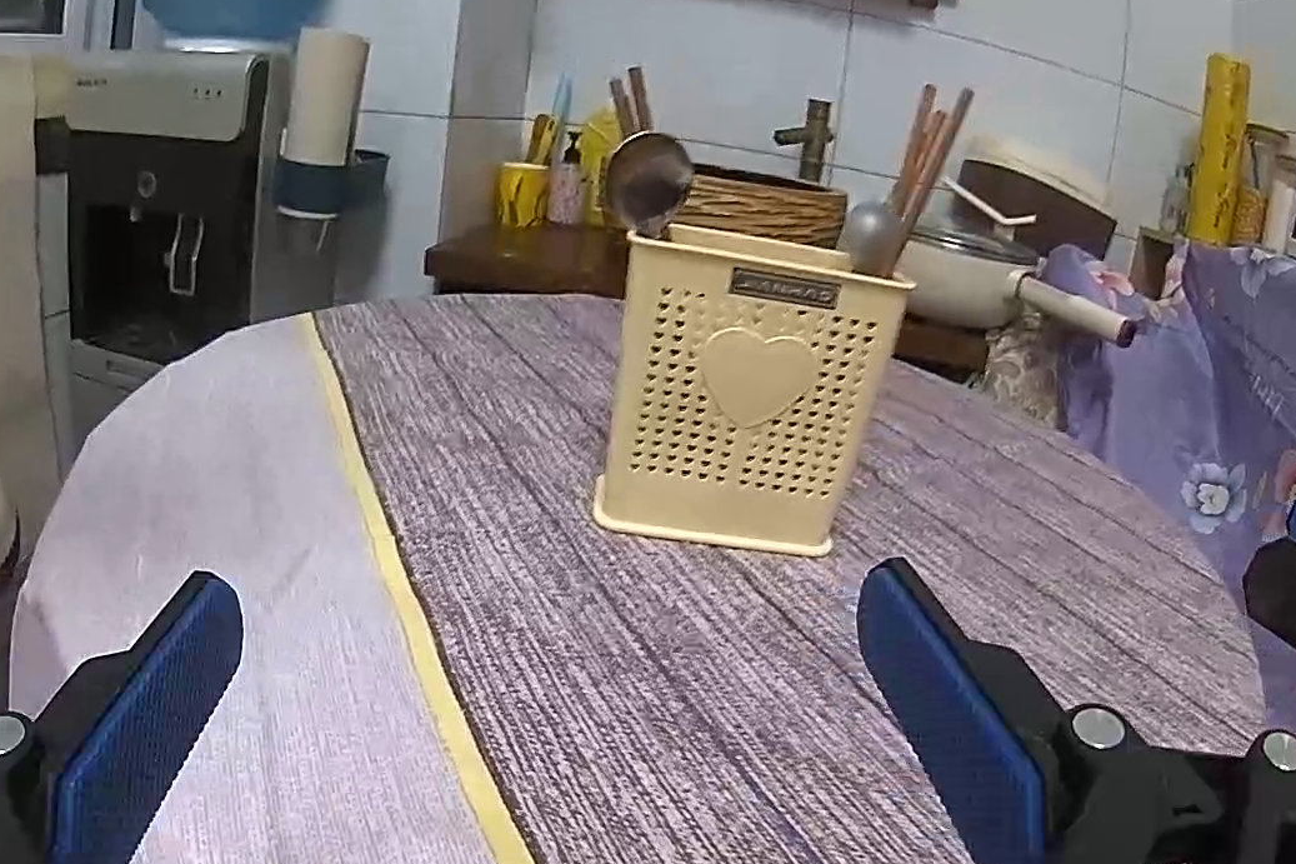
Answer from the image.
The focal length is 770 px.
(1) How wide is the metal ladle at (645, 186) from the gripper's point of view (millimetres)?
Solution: 41
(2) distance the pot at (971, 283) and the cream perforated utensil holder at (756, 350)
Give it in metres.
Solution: 0.708
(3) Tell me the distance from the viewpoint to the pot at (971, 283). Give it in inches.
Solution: 35.1
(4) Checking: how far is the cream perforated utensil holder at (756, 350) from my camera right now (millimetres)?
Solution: 355
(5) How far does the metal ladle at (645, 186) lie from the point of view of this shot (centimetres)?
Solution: 34.6
